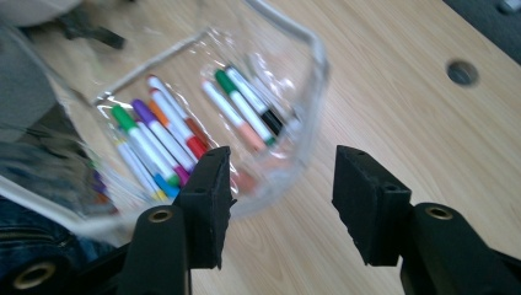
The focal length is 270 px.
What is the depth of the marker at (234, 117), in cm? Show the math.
Physical size: about 12.2 cm
Edge pixels: (204, 81), (261, 149)
Apparent size = sqrt((261 - 204)^2 + (149 - 81)^2) = 89 px
Distance from the camera = focal length * physical size / apparent size = 270 * 12.2 / 89 = 37.0 cm
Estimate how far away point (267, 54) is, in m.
0.404
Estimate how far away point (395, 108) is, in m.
0.380
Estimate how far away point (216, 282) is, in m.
0.298
